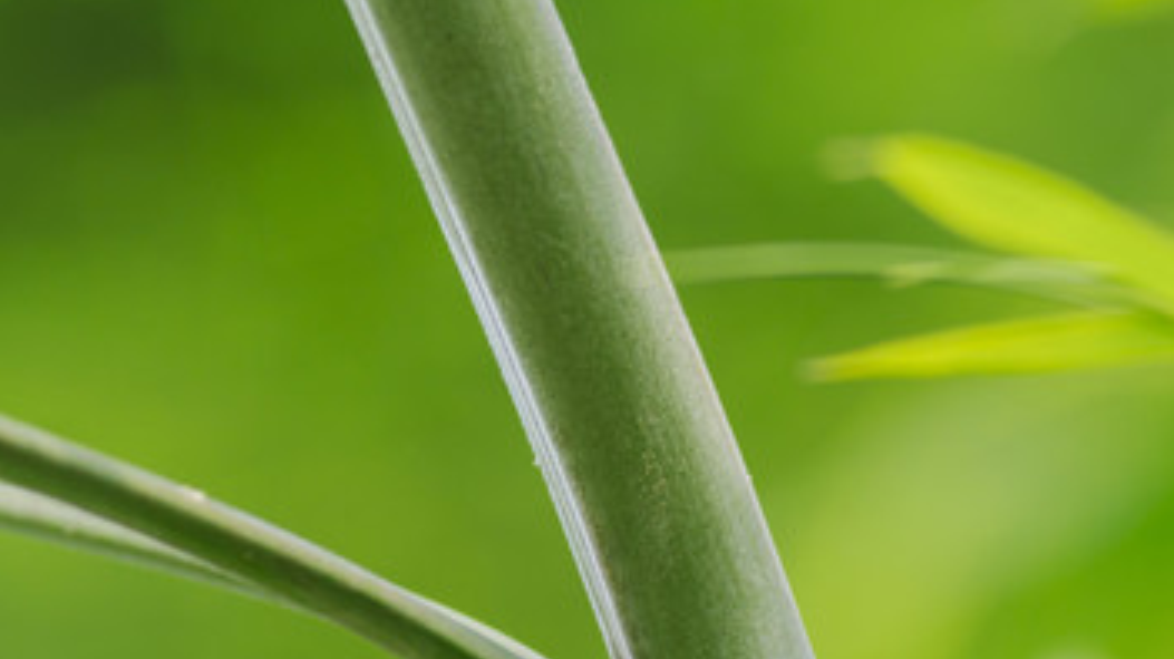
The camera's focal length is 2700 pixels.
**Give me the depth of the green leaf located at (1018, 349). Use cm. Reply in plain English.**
Maybe 38.4 centimeters.

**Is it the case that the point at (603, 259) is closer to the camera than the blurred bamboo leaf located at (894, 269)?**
Yes.

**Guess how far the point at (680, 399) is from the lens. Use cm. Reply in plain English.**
About 30.6 centimeters from the camera.

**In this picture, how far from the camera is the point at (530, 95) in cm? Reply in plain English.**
It's 29.6 centimeters away.

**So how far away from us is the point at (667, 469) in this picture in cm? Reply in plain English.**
Its depth is about 30.6 centimeters.

